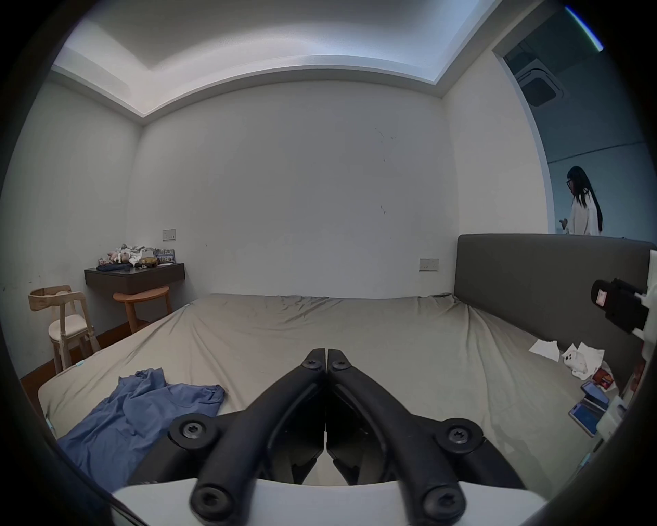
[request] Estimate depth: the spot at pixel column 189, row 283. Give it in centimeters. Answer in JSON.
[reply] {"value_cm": 138.4}
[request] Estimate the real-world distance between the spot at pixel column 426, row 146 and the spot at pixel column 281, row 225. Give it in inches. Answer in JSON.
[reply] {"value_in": 52.5}
